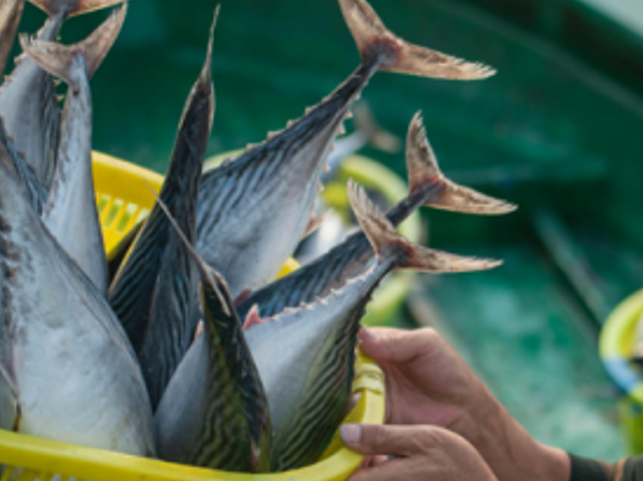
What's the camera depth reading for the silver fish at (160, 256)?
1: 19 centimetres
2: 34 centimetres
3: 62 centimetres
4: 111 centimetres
4
